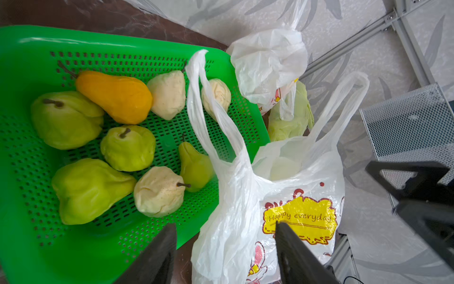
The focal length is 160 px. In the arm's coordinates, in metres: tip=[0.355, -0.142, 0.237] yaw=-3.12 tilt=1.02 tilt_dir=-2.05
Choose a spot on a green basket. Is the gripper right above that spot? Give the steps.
Green basket: pixel (49, 251)
Spot straight below the gripper: (143, 218)
Offset right in the image ≈ -0.089 m
Offset up in the image ≈ -0.021 m
Image right, in the arm's axes = (cos(yaw), sin(yaw)) = (cos(-3.12), sin(-3.12)) = (-1.000, -0.022)
Image up, in the arm's axes = (-sin(yaw), cos(yaw)) = (0.022, -1.000)
Move = offset right * image right + offset up * image up = -0.089 * (-1.000, -0.022) + (-0.021) * (0.022, -1.000) = (0.089, 0.023) m
Target = tip + move = (0.355, -0.142) + (0.089, 0.023) = (0.444, -0.119) m
Length of the move = sqrt(0.089^2 + 0.023^2) = 0.092 m
Lined up (within 0.02 m)? 0.092 >= 0.02, so no
